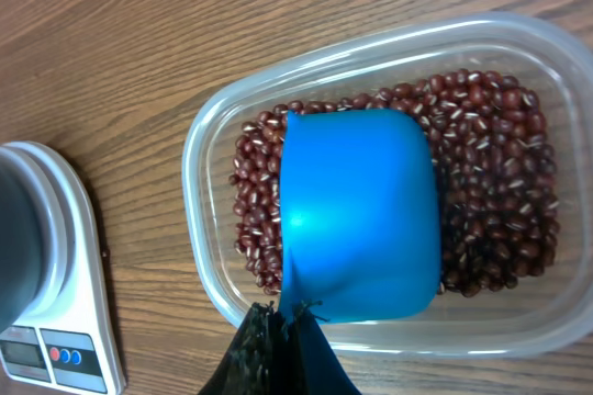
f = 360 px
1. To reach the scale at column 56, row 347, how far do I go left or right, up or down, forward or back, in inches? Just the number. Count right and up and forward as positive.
[-7.9, -6.9, 5.9]
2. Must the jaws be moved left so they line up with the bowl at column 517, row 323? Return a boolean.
False
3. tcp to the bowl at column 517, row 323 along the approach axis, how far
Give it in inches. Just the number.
0.8
